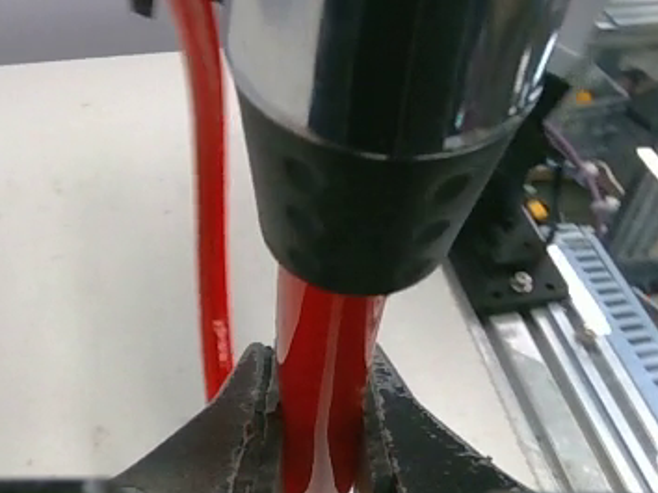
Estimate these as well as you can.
Does the spot at pixel (x=225, y=423) lie beyond 2 inches of the camera? Yes
Camera distance of the spot at pixel (x=339, y=479) in inches? 4.8 inches
Okay, how far behind the spot at pixel (x=435, y=207) does the spot at pixel (x=136, y=436) sit in inches? 12.9 inches
At what distance from the camera does the spot at pixel (x=274, y=116) appear in inches? 2.8 inches
So how far away from us is the spot at pixel (x=573, y=34) in this picture in inches? 17.2 inches
Does the gap between the lens and the spot at pixel (x=406, y=449) exceed 8 inches? No
